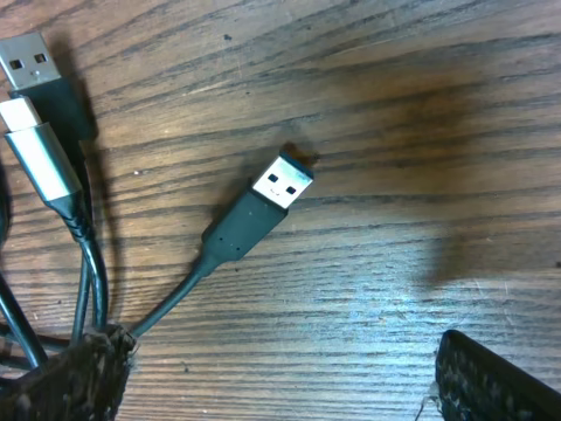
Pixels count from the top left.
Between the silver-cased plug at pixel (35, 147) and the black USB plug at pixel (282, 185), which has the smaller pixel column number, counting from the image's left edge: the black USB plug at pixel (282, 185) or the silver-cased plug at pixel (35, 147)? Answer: the silver-cased plug
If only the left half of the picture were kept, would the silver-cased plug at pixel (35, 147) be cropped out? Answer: no
